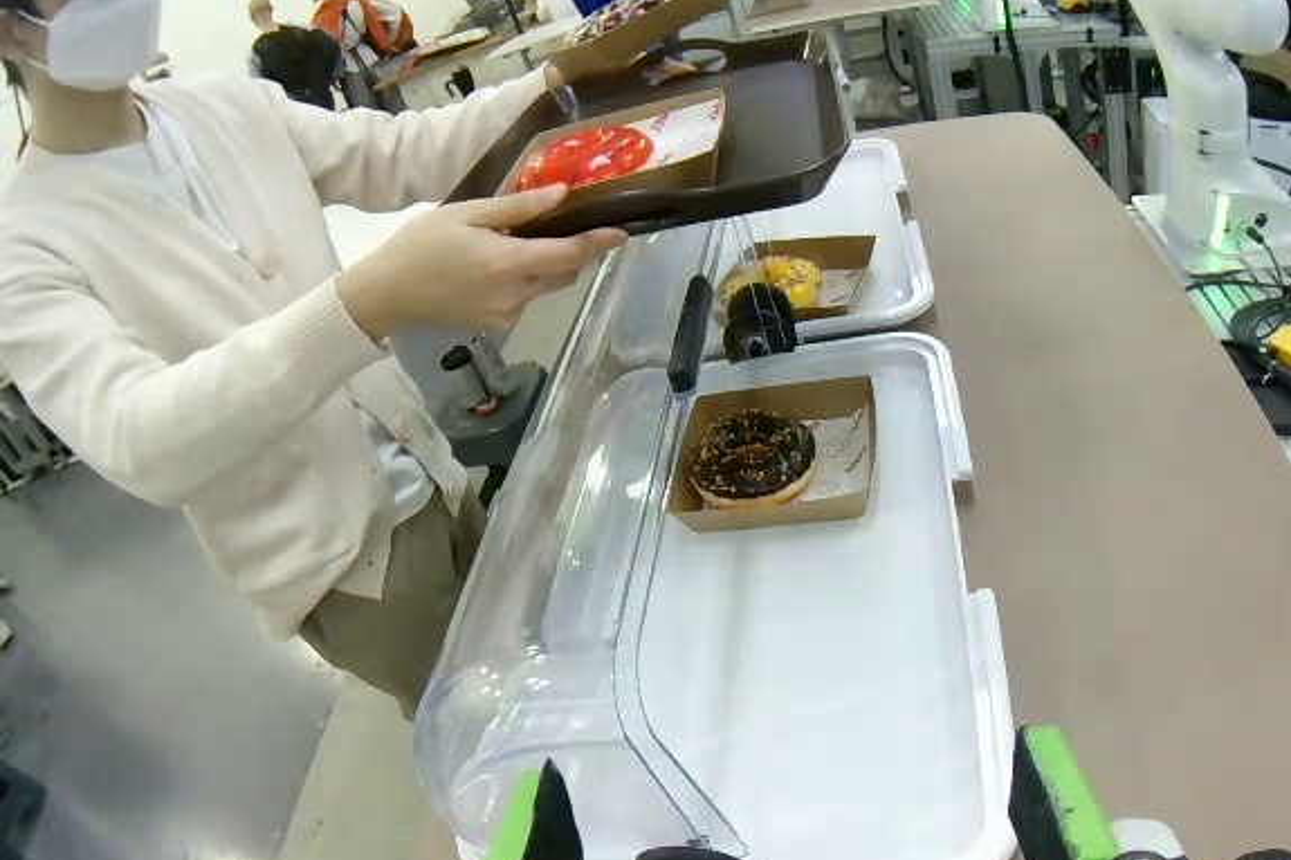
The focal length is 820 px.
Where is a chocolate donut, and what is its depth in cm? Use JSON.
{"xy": [755, 454], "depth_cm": 58.0}
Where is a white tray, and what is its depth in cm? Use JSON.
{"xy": [865, 196], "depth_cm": 87.9}
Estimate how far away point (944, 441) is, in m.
0.548
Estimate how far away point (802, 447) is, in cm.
57.3
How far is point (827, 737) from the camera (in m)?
0.439
